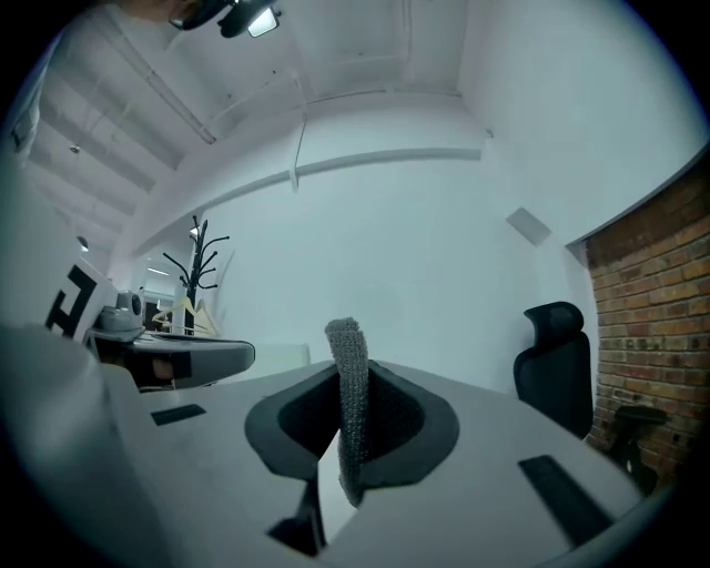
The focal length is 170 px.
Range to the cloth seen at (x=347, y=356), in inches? ~3.5 inches
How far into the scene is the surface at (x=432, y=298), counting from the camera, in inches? ~28.4 inches
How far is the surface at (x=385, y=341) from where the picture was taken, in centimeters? ~72.8 centimeters
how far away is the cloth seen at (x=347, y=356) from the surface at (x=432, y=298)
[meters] ~0.725 meters
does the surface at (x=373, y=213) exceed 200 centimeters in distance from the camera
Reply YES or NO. NO
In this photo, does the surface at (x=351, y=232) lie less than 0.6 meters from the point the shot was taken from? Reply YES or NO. NO
